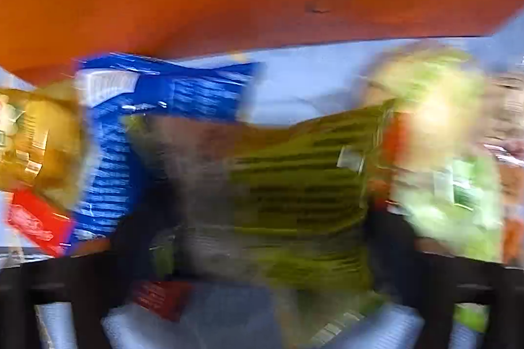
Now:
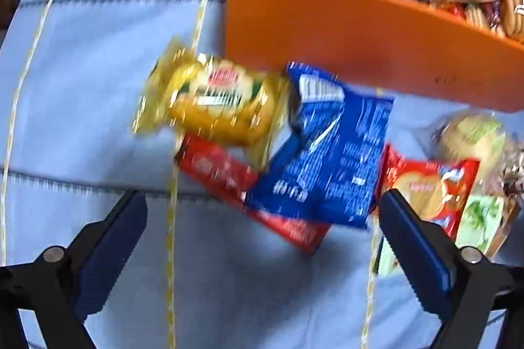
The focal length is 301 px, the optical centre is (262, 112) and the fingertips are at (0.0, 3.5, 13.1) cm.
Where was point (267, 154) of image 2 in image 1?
[80, 191]
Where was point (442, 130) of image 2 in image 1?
[361, 90]
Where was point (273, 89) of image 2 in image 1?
[62, 104]
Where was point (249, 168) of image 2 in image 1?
[66, 214]
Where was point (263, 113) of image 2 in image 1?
[45, 141]
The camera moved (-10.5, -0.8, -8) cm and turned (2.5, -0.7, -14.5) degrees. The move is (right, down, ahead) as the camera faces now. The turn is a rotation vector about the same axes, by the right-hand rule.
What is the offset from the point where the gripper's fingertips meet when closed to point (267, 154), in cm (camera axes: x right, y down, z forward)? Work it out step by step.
Match in image 1: (80, 191)
Lens distortion: too large to triangulate
Depth: about 21.1 cm
Right of the camera = (x - centre x) * depth / focal length = (267 - 262) * 21.1 / 301 = 0.4 cm
Down from the camera = (y - centre y) * depth / focal length = (154 - 112) * 21.1 / 301 = 2.9 cm
Offset = (right, down, depth) - fingertips = (0.4, 2.9, 21.1) - (0.0, 3.5, 13.1) = (0.4, -0.6, 8.0) cm
Between the fingers? no
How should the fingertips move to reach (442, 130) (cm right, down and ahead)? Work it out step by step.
Match in image 1: (361, 90)
Lens distortion: too large to triangulate
Depth: about 23.3 cm
Right of the camera: about 16.0 cm
Down from the camera: about 1.6 cm
Offset = (right, down, depth) - fingertips = (16.0, 1.6, 23.3) - (0.0, 3.5, 13.1) = (16.0, -1.9, 10.2) cm
Between the fingers? no
